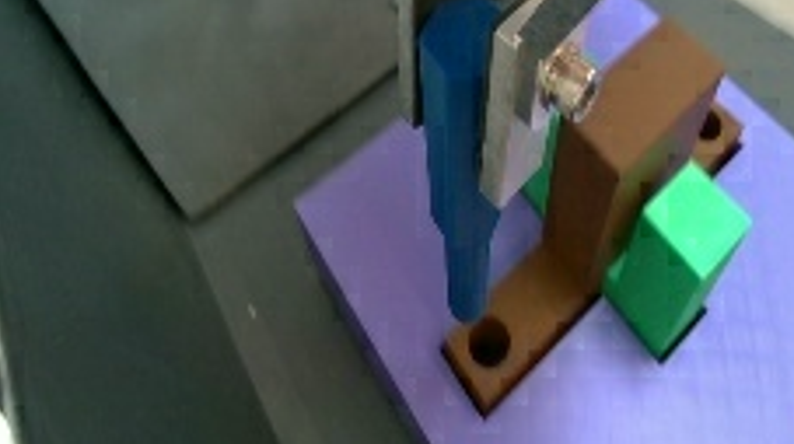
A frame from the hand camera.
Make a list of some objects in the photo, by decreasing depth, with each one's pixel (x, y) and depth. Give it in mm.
brown block: [718, 141]; 283 mm
green block: [536, 190]; 276 mm
brown block: [536, 302]; 253 mm
green block: [687, 235]; 210 mm
brown block: [645, 120]; 203 mm

